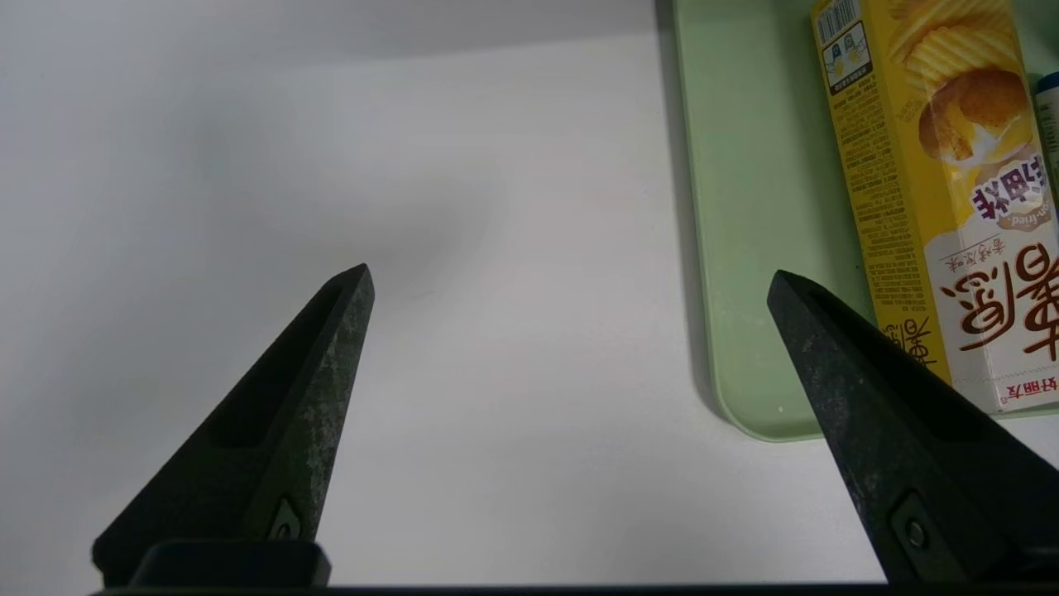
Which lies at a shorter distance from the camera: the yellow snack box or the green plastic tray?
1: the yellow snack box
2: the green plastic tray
1: the yellow snack box
